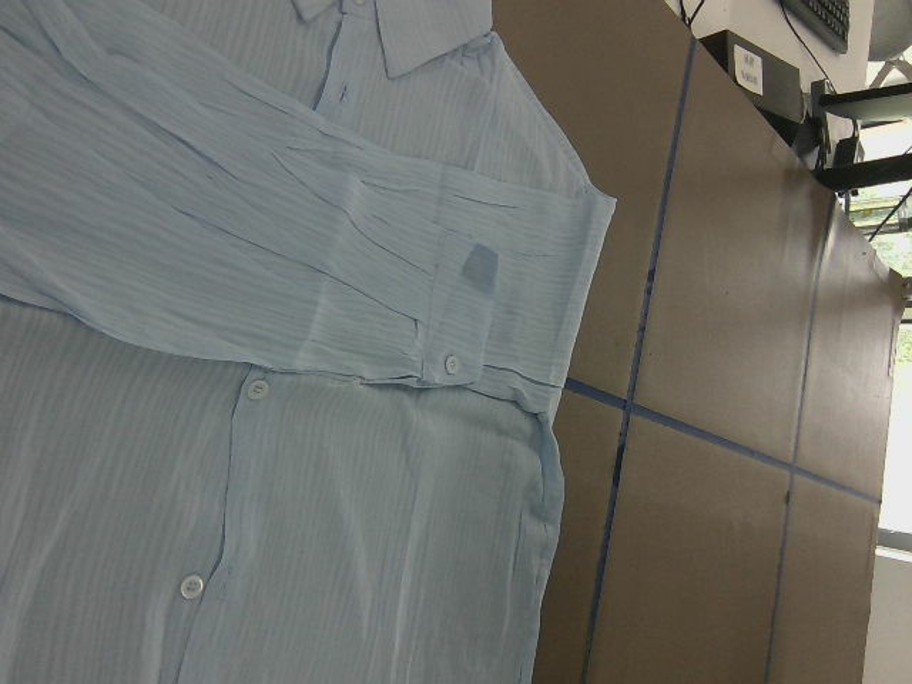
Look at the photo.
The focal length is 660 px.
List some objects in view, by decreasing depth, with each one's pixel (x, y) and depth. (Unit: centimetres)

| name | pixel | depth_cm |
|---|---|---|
| black box | [771, 84] | 94.4 |
| light blue striped shirt | [294, 291] | 39.0 |

